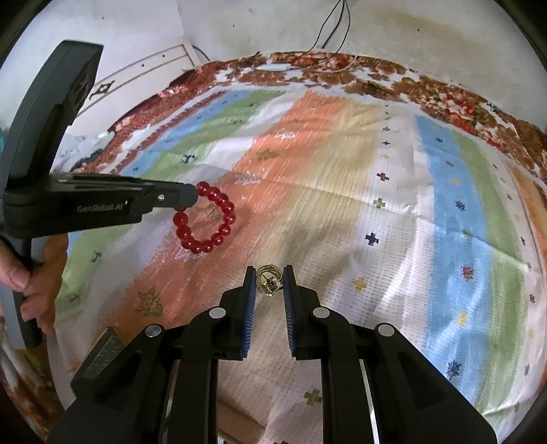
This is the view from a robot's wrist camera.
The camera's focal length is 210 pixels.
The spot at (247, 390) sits 138 millimetres from the camera.
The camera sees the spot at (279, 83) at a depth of 617 millimetres.
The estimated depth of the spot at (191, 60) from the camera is 889 millimetres.
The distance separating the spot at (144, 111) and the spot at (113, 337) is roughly 825 millimetres.
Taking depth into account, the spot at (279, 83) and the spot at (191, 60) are 744 millimetres apart.
